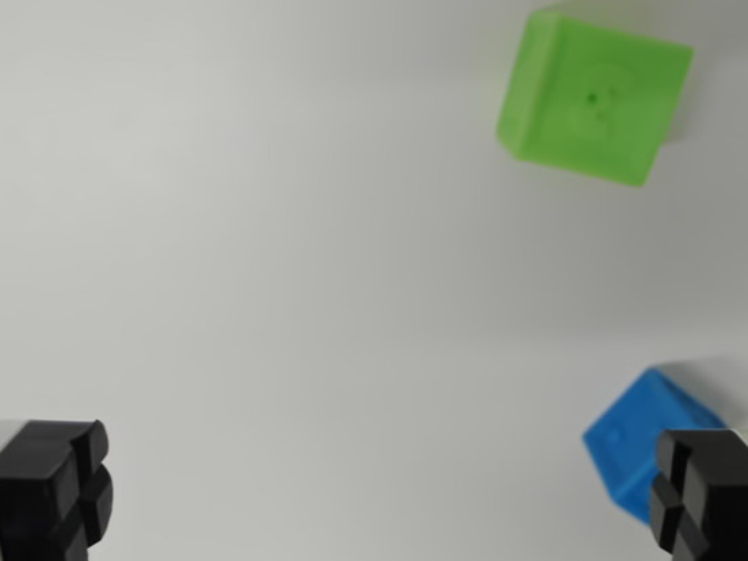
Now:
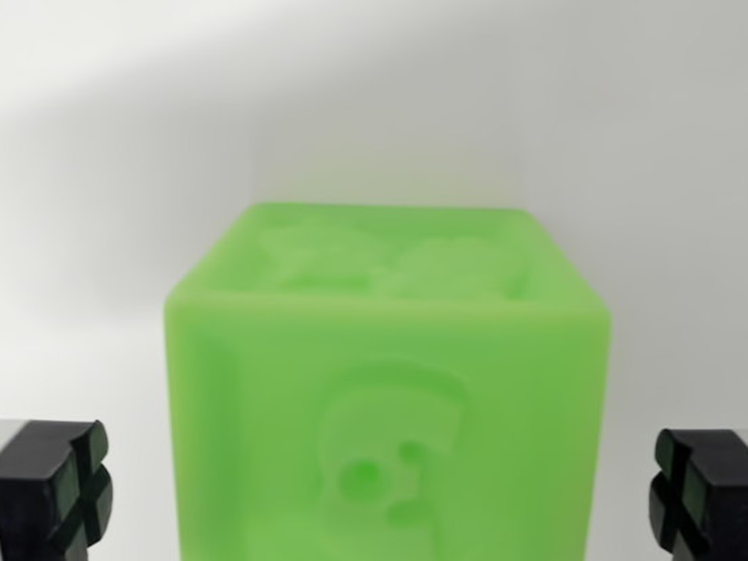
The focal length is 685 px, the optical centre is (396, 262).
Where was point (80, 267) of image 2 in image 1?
[447, 29]
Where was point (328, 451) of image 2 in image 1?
[586, 86]
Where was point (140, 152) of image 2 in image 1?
out of view
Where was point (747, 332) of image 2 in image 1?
[719, 120]
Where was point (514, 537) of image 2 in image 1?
[639, 130]
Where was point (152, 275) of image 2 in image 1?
[476, 40]
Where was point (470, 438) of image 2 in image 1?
[635, 89]
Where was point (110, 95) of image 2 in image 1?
out of view
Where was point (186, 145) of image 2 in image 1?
out of view
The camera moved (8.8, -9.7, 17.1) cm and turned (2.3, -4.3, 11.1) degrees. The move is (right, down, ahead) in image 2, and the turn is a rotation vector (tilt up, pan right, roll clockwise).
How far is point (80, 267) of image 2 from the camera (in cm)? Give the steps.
Same point in image 1: (447, 29)
Lens distortion: small
With the camera's turn undone = (447, 29) rotated by (-2.3, 4.3, -11.1) degrees = (455, 48)
Disparity in x = 455 - 80 = 375 px
Pixels from centre = 455 - 396 = 59 px
Depth = (focal length * move right - pixels from centre * move ahead) / disparity = (685 * 8.8 - 59 * 17.1) / 375 = (6028 - 1008.9) / 375 = 5019.1 / 375 = 13.4 cm
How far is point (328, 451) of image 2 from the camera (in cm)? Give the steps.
Same point in image 1: (586, 86)
Lens distortion: small
With the camera's turn undone = (586, 86) rotated by (-2.3, 4.3, -11.1) degrees = (604, 73)
Disparity in y = 73 - 451 = -378 px
Pixels from centre = 73 - 262 = -189 px
Depth = (focal length * move down - pixels from centre * move ahead) / disparity = (685 * (-9.7) - (-189) * 17.1) / (-378) = (-6644.5 - (-3231.9)) / (-378) = -3412.6 / (-378) = 9.0 cm
